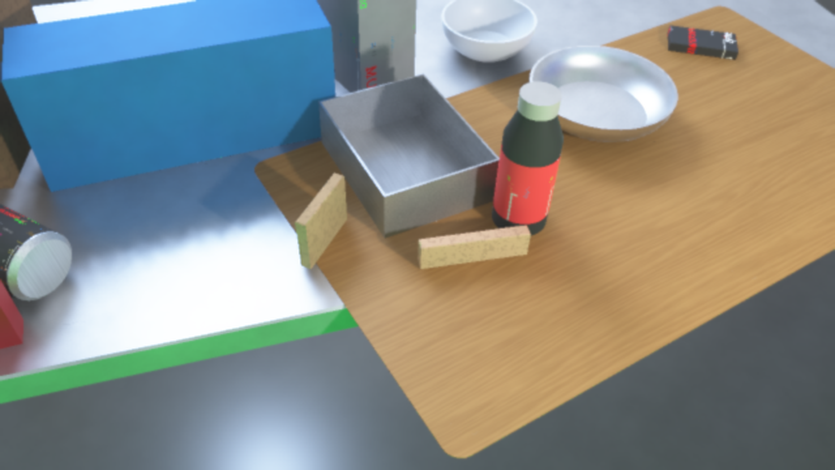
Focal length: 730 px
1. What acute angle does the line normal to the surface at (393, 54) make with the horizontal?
0°
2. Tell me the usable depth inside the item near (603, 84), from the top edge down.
28 millimeters
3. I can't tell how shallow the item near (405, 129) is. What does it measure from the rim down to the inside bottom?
44 millimeters
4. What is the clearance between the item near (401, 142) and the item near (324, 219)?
19 millimeters
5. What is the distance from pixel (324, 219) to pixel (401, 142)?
147 millimeters
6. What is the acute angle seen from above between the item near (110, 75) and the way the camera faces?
68°
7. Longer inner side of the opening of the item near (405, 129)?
132 millimeters
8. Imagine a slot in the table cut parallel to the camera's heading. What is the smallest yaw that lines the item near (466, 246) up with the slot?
77°
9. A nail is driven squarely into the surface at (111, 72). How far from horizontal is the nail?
0°
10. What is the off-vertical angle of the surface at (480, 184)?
0°
